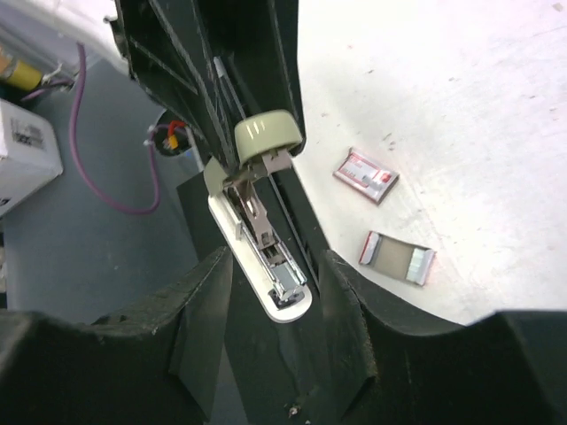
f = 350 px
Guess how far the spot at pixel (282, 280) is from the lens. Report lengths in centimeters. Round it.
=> 21 cm
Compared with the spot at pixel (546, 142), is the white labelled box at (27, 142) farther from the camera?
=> yes
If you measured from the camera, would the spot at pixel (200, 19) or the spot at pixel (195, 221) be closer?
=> the spot at pixel (200, 19)
